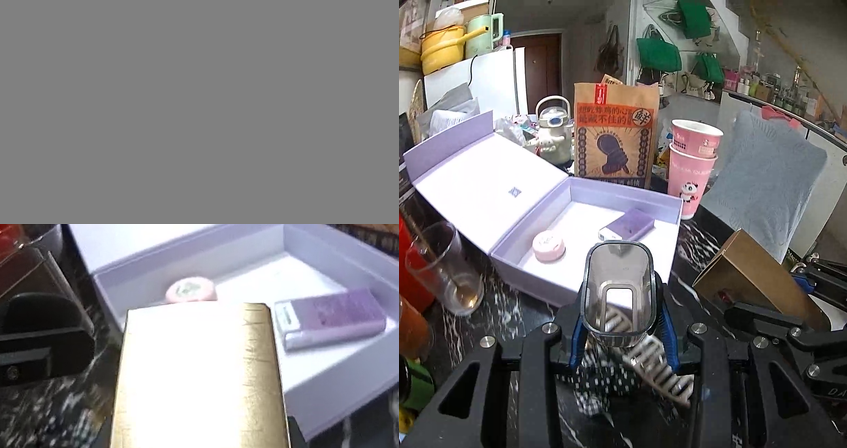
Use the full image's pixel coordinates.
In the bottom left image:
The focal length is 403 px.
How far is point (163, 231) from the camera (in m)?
0.40
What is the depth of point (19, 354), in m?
0.13
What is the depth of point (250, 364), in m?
0.11
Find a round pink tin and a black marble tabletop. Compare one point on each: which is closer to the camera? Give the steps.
Round pink tin: pixel (189, 290), depth ≈ 38.3 cm
Black marble tabletop: pixel (52, 429), depth ≈ 30.1 cm
Compare the depths: 30.1 < 38.3
Answer: black marble tabletop
